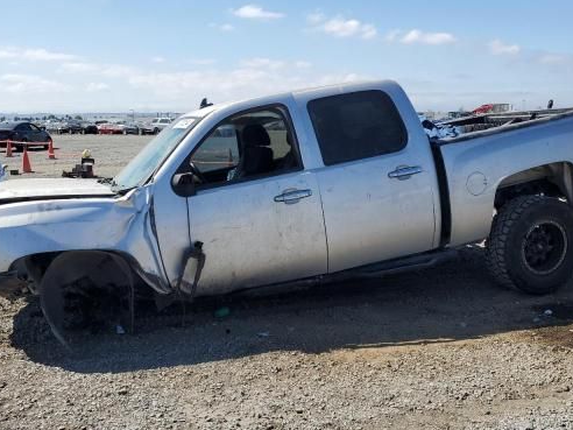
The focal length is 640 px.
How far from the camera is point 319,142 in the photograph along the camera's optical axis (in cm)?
537

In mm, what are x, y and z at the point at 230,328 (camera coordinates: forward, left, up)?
(5243, 467, -935)

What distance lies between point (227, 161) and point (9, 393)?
2658 millimetres

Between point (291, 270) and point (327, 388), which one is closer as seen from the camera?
point (327, 388)

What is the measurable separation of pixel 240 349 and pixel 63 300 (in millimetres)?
1473

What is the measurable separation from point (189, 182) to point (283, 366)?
5.17ft

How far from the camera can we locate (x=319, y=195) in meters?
5.21

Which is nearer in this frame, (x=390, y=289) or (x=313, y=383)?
(x=313, y=383)

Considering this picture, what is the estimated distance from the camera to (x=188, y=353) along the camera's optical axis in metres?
4.73

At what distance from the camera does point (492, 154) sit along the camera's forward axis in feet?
18.9

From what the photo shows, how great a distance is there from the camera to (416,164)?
551 cm

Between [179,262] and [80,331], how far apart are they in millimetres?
1049

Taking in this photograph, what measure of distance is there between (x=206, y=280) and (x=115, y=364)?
3.17 ft

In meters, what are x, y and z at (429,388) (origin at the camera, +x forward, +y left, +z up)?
(4.06, -0.92, -1.12)

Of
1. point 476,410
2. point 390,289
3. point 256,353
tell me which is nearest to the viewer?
point 476,410

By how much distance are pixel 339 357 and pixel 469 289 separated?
2.21m

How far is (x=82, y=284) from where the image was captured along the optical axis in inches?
201

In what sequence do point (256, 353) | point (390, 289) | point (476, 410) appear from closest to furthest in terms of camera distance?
1. point (476, 410)
2. point (256, 353)
3. point (390, 289)

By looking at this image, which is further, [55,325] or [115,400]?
[55,325]

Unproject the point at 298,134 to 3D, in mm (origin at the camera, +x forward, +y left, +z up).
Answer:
(5367, -103, 674)

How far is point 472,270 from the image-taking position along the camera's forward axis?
274 inches

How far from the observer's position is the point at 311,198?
204 inches

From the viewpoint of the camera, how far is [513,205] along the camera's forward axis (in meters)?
5.89
